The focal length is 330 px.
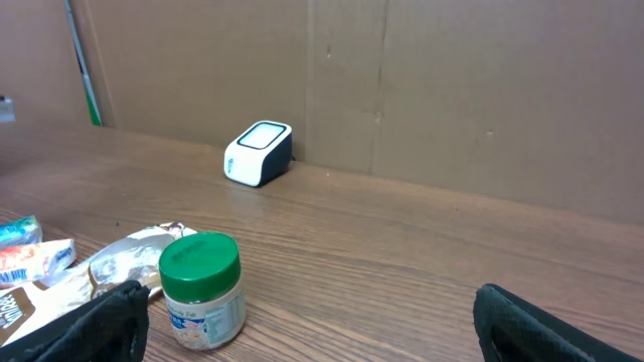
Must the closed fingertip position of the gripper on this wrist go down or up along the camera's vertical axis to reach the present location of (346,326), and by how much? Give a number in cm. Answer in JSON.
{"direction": "down", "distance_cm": 10.7}

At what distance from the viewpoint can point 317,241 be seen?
44.0 cm

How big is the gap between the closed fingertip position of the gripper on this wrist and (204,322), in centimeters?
21.4

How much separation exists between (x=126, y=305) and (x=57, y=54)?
3.731 feet

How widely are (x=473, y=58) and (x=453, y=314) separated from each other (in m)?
0.388

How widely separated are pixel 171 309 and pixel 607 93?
0.609 metres

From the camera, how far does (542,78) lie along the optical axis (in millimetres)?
482

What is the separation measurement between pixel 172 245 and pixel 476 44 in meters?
0.507

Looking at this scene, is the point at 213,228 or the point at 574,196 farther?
the point at 574,196

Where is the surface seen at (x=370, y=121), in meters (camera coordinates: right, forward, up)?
(0.097, 0.615, 0.110)

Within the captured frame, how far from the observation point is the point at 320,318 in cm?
32.3

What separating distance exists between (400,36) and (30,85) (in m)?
0.971

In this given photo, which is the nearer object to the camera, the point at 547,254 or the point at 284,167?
the point at 547,254

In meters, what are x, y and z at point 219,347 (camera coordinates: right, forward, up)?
(-0.089, 0.291, -0.151)

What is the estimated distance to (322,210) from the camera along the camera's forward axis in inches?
20.35

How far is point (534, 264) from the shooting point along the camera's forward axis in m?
0.405

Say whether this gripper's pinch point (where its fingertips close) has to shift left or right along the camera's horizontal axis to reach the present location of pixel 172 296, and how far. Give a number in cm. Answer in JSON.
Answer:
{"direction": "left", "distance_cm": 11.7}

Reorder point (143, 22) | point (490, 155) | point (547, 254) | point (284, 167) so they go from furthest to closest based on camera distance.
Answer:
point (143, 22)
point (284, 167)
point (490, 155)
point (547, 254)

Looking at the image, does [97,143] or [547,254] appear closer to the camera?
[547,254]

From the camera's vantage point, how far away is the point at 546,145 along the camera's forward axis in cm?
51.2

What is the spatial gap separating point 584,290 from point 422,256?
0.178 meters

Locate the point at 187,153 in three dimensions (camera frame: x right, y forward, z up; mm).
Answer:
(-298, 740, 59)

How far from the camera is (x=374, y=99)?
59.7 centimetres

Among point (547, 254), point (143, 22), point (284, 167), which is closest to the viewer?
point (547, 254)

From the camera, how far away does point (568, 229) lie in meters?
0.479

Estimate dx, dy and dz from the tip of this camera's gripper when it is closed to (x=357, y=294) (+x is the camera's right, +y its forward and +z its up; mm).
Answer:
(42, 259, -90)

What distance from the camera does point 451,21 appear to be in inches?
19.82
